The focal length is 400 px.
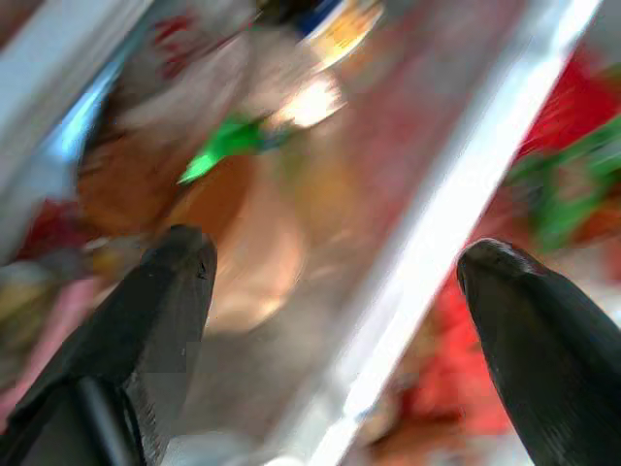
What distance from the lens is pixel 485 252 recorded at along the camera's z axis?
0.307 ft

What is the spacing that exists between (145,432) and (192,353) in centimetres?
2.0

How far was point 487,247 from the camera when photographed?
96 millimetres

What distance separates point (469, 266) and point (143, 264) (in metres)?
0.074

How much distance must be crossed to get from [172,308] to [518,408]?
68 mm

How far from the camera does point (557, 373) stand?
0.064m

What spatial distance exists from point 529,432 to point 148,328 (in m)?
0.070

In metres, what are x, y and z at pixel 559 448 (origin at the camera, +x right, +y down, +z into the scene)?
(0.041, 0.036, 0.066)

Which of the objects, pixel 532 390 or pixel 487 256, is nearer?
pixel 532 390

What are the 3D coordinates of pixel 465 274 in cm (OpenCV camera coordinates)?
(3.8, 1.1, 10.0)

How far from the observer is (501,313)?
0.082 m

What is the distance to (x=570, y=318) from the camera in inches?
2.54

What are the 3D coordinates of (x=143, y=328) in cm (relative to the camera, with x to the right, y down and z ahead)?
(-2.6, 1.5, 6.1)

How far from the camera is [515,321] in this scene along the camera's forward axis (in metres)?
0.076

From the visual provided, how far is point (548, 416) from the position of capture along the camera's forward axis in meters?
0.067

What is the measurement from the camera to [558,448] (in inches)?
2.60

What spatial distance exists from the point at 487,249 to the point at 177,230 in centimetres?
7.4

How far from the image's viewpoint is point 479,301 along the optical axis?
93 millimetres

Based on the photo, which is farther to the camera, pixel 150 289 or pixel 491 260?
pixel 491 260
